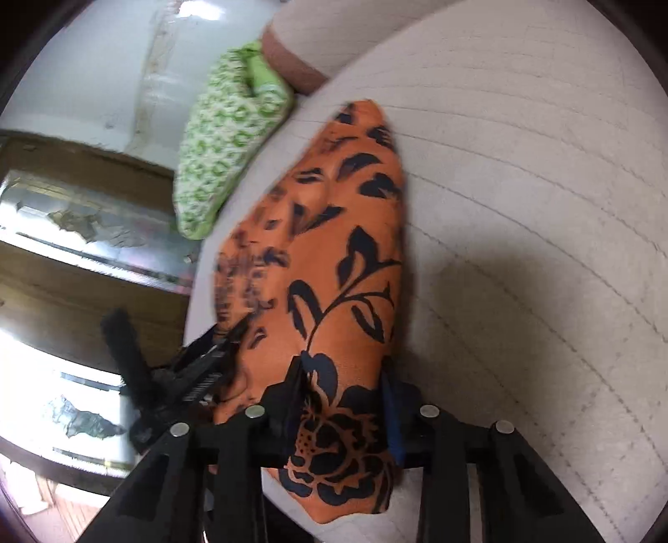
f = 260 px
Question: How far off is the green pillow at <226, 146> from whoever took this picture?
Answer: Close to 459mm.

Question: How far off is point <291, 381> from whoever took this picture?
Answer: Close to 96mm.

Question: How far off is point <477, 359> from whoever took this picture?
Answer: Close to 103mm.

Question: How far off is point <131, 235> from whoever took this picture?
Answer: Close to 942mm.

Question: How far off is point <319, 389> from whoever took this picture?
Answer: Close to 103mm.

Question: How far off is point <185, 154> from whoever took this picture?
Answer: Close to 498mm.

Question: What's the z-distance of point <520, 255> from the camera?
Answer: 97mm from the camera.

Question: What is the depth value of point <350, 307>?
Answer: I'd say 113mm.

